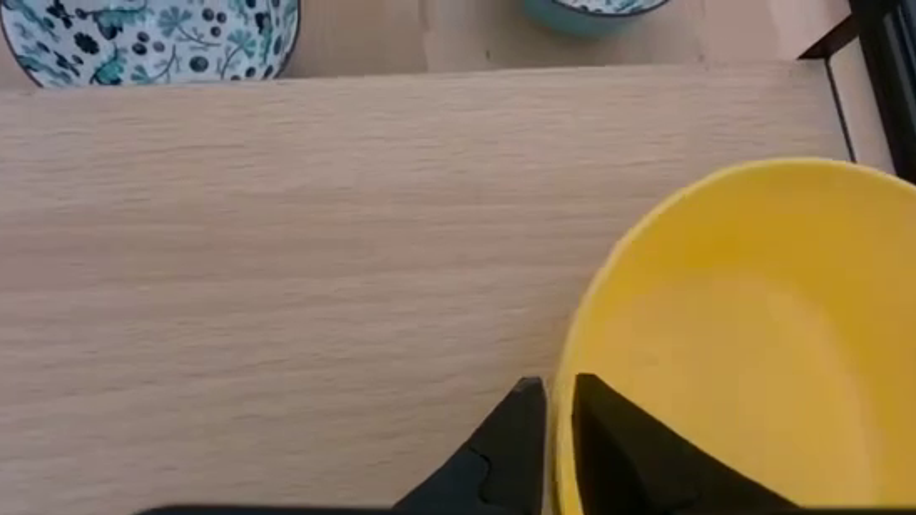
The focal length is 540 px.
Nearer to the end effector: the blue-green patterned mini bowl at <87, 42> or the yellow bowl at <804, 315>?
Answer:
Should be the yellow bowl.
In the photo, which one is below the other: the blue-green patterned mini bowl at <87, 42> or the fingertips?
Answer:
The fingertips appear below the blue-green patterned mini bowl at <87, 42> in the photo.
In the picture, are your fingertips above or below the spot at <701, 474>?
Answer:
In the picture, the fingertips are above the spot at <701, 474>.
